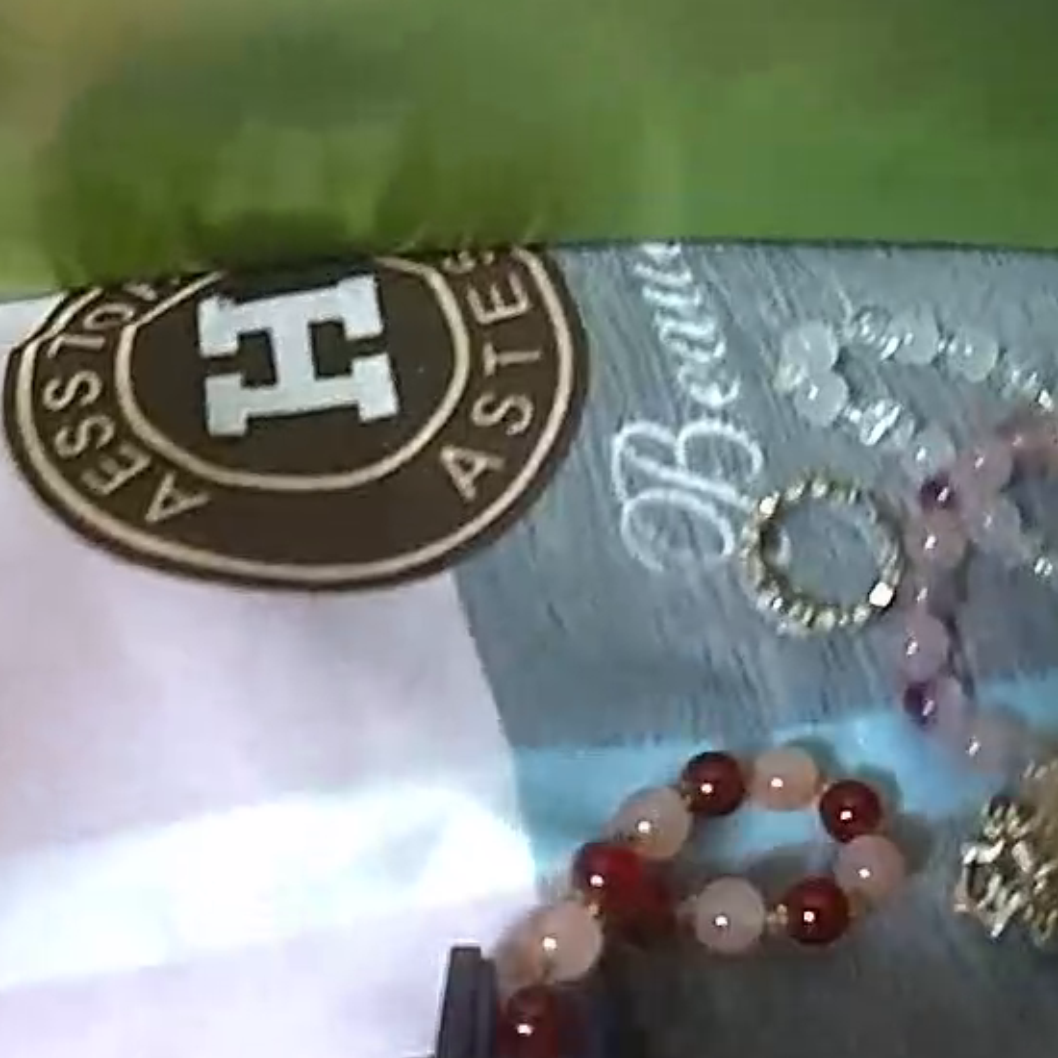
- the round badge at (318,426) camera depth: 156 millimetres
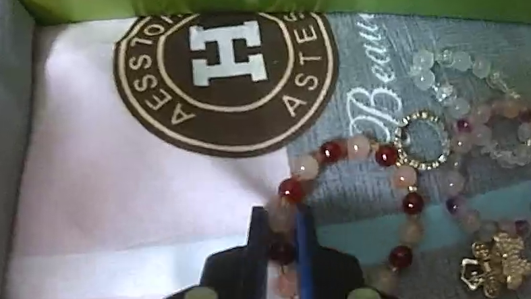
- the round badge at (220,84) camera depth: 145 millimetres
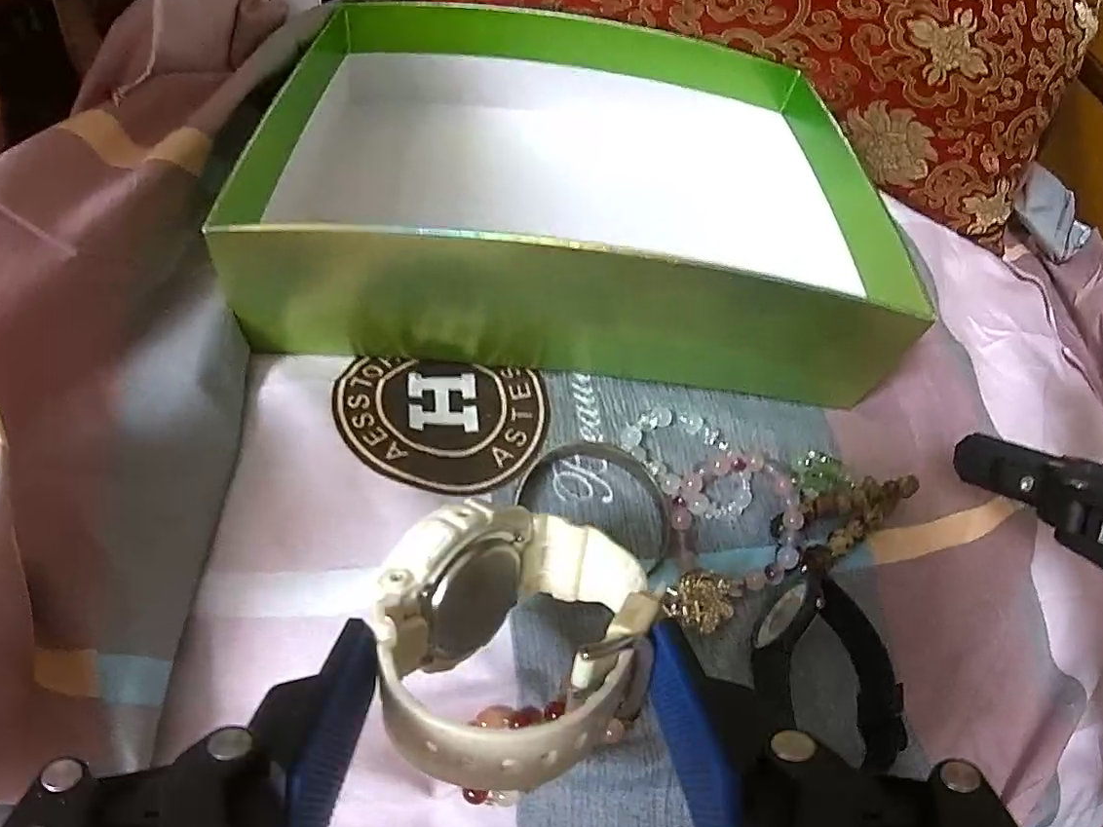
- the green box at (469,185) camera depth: 283 millimetres
